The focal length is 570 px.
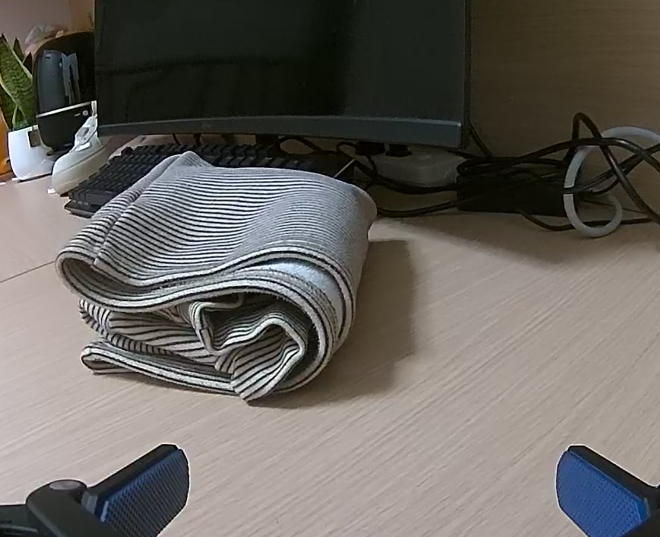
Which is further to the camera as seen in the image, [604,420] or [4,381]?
[4,381]

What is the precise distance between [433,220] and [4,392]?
353 millimetres

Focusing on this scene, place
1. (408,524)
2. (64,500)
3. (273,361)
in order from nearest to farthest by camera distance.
(64,500) < (408,524) < (273,361)

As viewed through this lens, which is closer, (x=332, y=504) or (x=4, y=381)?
(x=332, y=504)

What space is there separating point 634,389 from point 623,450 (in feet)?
0.148

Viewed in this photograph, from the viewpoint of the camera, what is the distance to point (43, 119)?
3.297 ft

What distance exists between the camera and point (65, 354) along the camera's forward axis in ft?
1.061

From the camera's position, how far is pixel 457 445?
21.0 centimetres

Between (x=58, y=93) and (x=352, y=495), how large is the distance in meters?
1.080

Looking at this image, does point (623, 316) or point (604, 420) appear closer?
point (604, 420)

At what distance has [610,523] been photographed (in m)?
0.090

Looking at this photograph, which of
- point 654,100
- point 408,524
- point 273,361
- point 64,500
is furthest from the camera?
point 654,100

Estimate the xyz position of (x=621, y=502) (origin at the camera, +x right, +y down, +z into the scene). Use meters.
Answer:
(0.053, 0.042, 0.088)

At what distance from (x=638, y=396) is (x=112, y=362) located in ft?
0.865

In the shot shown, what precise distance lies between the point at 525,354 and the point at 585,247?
16.3 centimetres

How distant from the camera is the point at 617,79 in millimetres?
418

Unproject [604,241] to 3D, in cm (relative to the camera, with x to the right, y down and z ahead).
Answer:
(20.5, -2.3, 39.2)

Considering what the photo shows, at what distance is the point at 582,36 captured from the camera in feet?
1.418

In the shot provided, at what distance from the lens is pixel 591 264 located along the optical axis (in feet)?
1.165

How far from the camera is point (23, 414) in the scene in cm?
26.4

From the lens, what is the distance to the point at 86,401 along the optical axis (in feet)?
0.889

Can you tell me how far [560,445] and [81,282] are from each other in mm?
239

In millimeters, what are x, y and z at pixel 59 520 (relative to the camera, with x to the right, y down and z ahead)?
(-42, 37, 74)
